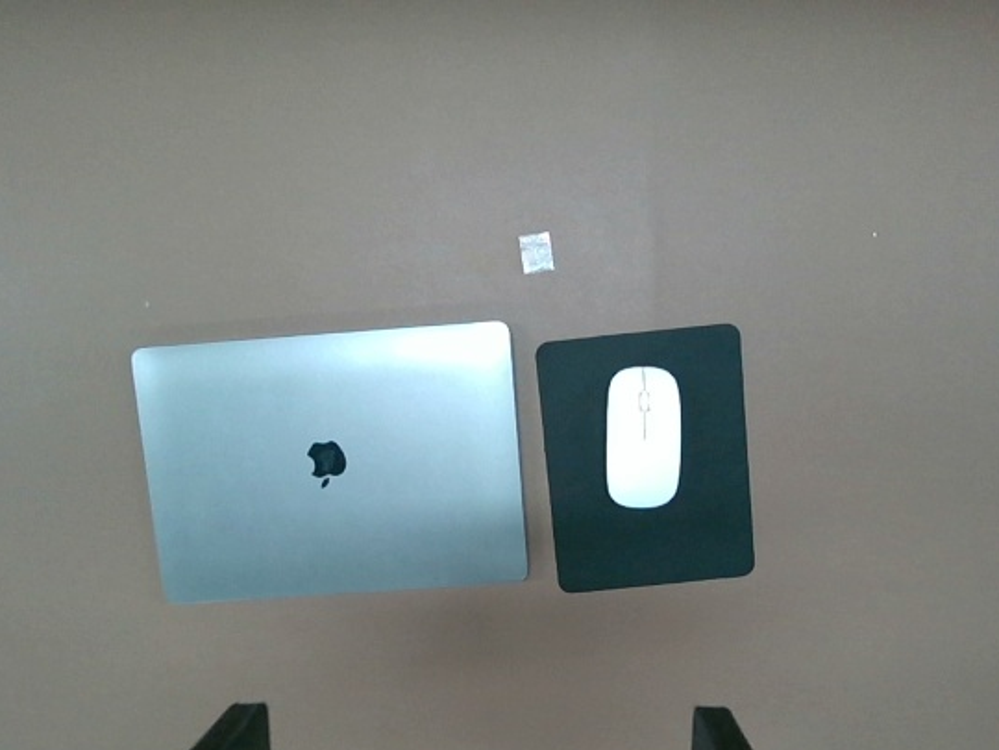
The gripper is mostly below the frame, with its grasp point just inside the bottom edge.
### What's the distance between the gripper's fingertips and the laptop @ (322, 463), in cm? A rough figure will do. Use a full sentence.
The gap from the gripper tips to the laptop @ (322, 463) is around 44 centimetres.

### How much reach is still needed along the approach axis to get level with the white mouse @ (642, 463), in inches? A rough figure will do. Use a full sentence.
Along where the gripper points, the separation between its tips and the white mouse @ (642, 463) is 17 inches.

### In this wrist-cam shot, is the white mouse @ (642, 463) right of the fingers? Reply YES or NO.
YES

